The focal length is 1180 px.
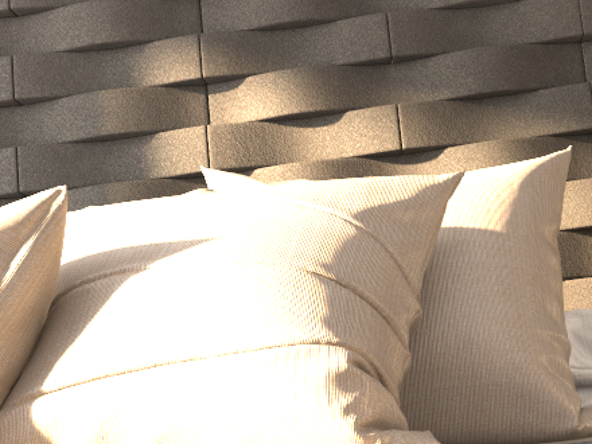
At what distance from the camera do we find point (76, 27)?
2.54m

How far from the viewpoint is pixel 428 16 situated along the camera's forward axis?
247cm

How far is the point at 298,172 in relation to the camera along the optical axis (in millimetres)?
2434

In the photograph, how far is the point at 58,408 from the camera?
4.48 feet

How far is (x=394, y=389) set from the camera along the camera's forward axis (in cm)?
141

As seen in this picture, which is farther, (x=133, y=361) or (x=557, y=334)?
(x=557, y=334)

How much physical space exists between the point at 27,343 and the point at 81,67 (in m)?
1.20

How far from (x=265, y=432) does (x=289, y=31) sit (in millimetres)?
1366

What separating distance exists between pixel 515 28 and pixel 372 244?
1107mm

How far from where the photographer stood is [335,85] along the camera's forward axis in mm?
2464

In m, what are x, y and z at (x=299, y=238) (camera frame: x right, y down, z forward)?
(0.00, 0.02, 1.47)

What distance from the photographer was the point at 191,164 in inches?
97.2

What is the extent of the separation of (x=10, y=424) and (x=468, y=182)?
2.62 ft

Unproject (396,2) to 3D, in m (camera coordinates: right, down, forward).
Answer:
(0.22, -0.47, 2.51)

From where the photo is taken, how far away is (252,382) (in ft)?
4.33

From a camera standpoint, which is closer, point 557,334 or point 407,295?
point 407,295

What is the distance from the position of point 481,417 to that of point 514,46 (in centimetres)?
105

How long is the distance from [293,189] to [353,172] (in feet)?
2.86

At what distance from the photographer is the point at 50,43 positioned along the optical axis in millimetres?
2565

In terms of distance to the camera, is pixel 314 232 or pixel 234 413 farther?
pixel 314 232

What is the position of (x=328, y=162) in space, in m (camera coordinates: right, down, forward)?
(0.07, -0.12, 2.43)

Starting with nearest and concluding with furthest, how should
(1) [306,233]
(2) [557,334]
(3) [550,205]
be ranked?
(1) [306,233]
(2) [557,334]
(3) [550,205]

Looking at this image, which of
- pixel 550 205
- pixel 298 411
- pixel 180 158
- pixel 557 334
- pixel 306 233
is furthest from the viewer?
pixel 180 158
